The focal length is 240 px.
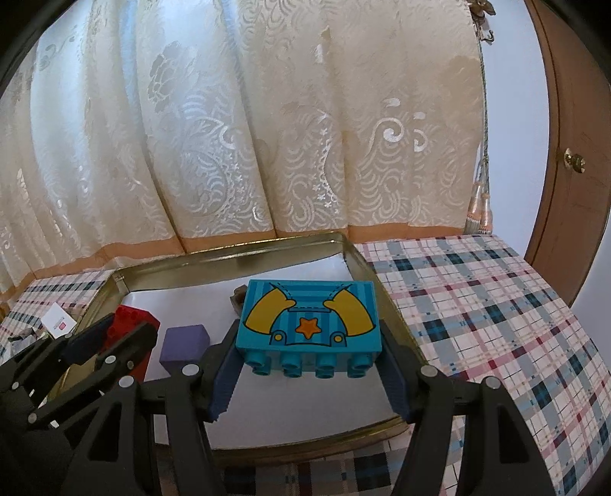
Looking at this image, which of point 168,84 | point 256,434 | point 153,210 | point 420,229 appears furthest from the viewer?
point 420,229

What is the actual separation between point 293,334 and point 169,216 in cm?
29.5

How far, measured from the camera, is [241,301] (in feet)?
0.699

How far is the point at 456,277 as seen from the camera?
0.247 meters

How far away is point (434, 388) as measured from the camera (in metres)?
0.062

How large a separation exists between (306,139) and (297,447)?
0.905 ft

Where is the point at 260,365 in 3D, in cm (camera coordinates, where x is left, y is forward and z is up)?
(2.0, 9.1, -4.3)

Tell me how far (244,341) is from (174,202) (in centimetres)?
26.9

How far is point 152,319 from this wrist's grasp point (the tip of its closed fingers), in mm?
108

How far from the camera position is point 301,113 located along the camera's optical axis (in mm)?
223

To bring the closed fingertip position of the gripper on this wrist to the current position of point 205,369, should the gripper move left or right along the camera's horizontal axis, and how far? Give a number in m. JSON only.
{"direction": "left", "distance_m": 0.039}

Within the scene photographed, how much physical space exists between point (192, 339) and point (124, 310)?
0.208ft

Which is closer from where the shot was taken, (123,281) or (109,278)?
(109,278)

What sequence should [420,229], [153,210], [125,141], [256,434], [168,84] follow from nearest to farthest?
[256,434] < [168,84] < [125,141] < [153,210] < [420,229]

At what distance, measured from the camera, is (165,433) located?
11.4 centimetres

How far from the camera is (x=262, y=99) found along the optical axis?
8.57 inches

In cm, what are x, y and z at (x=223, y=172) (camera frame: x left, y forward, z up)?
(10.0, 25.1, 10.8)

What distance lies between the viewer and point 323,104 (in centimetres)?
21.4

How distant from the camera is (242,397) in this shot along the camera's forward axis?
5.85 inches

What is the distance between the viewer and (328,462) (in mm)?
108

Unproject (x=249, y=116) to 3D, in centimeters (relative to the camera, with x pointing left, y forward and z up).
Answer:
(6.7, 22.6, 16.8)

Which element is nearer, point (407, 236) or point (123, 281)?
point (123, 281)

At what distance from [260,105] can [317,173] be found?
108 mm

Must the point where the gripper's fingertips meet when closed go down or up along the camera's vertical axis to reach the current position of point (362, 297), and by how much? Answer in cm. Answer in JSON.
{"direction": "up", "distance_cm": 2.0}

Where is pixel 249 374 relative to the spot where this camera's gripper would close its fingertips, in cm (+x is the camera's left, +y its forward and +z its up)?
(4.7, 3.6, -5.1)

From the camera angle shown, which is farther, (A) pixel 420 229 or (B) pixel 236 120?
(A) pixel 420 229

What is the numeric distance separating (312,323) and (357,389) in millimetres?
90
